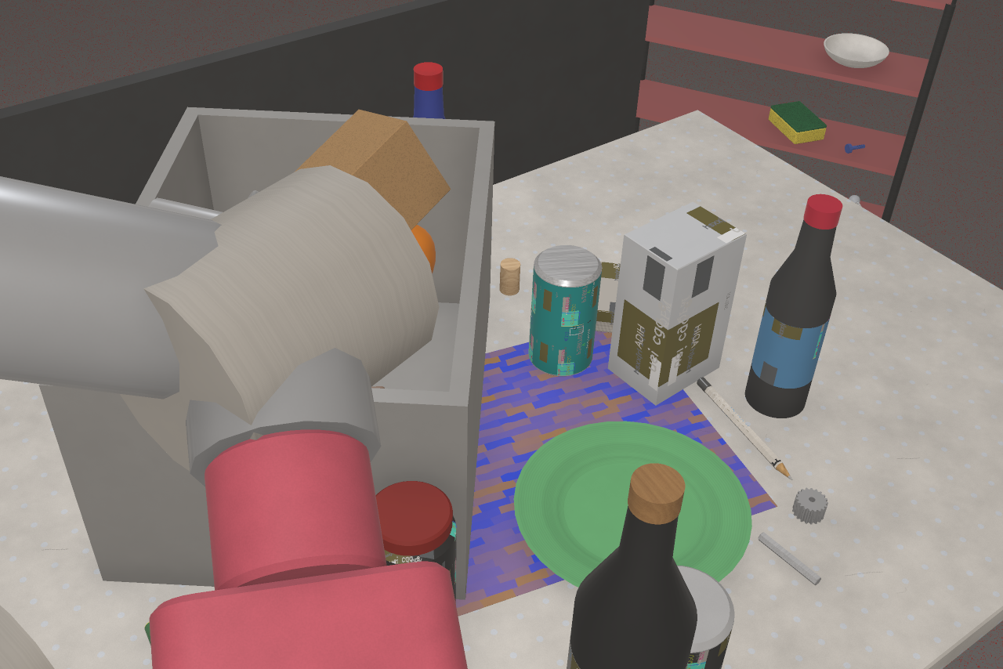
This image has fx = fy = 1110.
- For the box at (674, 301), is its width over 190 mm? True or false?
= False
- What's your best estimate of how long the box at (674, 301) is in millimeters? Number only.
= 198
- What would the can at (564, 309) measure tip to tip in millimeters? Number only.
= 132
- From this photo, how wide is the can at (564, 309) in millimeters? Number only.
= 63
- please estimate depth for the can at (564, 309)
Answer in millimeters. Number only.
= 1061
